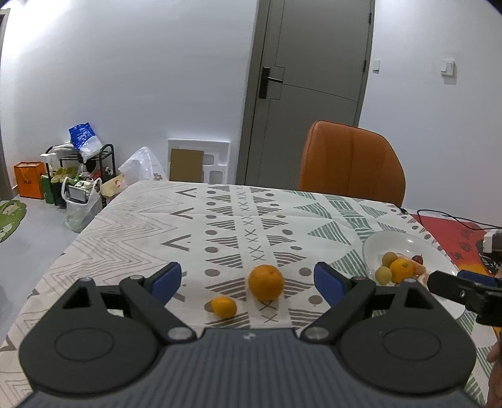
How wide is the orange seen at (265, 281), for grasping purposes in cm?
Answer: 3.9 centimeters.
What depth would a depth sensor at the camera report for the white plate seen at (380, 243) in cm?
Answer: 34.0 centimeters.
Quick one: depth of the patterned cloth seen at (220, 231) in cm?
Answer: 36.6 centimeters.
